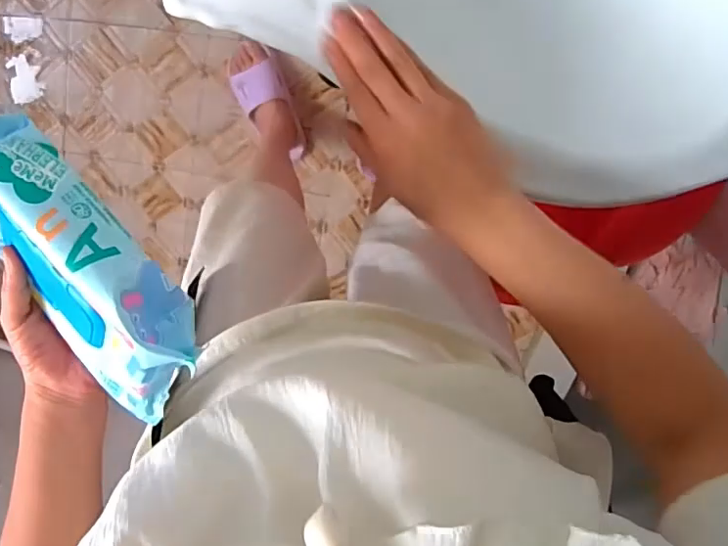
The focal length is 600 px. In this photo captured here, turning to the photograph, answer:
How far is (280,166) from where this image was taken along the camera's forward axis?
103.7 cm

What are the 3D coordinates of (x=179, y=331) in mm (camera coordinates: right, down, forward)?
(-95, 31, 303)

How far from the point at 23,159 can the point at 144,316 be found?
0.353 feet

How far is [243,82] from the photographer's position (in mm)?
1081

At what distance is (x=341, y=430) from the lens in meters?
0.271

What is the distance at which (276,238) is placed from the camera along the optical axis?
0.736m

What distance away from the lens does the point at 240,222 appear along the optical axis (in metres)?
0.753

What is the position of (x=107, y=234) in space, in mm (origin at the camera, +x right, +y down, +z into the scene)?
(-129, -19, 283)

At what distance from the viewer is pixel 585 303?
0.378 metres

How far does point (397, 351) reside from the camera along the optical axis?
0.416 metres

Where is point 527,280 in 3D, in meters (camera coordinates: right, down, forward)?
(0.111, 0.006, 0.399)

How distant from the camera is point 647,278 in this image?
58.02 inches

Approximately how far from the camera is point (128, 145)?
1199 mm
